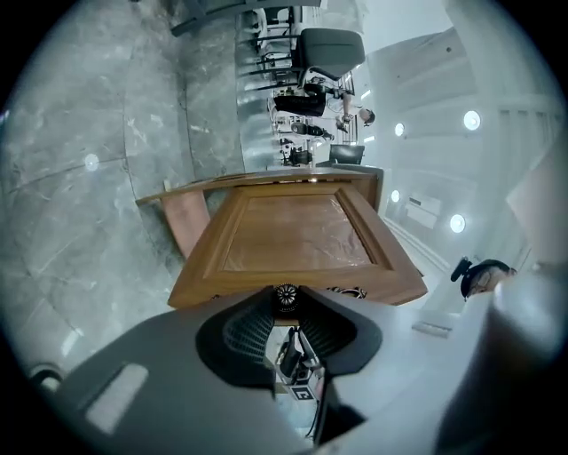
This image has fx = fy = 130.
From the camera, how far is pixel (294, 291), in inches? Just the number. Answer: 3.7
